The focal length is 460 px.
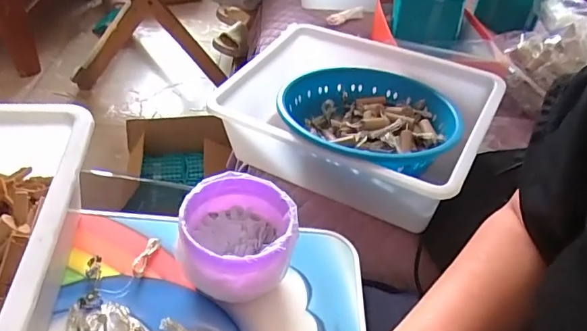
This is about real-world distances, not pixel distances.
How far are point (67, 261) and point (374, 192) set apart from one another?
38.2cm

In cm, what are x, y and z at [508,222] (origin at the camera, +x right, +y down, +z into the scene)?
(19.0, 5.0, 40.7)

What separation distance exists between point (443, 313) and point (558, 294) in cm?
10.3

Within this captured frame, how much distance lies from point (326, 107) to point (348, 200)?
0.177 meters

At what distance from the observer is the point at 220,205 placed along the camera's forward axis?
496 millimetres

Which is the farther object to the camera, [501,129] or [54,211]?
[501,129]

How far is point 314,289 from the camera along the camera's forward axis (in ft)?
1.618

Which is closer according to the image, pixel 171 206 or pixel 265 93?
pixel 265 93

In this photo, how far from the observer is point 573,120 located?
298mm

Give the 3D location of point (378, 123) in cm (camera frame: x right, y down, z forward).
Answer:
(12.8, -6.3, 69.9)

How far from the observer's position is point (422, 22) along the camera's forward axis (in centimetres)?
99.6

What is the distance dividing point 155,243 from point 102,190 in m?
0.581

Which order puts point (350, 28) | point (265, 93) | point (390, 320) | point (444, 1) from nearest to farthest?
point (390, 320), point (265, 93), point (444, 1), point (350, 28)

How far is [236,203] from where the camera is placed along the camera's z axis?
0.501 metres

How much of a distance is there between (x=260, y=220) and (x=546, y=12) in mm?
879

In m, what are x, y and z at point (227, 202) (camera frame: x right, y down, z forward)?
(-0.072, 0.040, 0.497)

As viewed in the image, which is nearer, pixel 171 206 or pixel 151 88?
pixel 171 206

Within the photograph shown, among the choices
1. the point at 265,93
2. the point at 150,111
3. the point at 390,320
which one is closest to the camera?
the point at 390,320

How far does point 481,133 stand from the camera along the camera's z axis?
2.021ft

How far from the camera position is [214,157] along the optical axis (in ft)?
3.931

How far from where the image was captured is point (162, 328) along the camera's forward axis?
43.5cm

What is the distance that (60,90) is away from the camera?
159.0 centimetres

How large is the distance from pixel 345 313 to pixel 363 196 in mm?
201
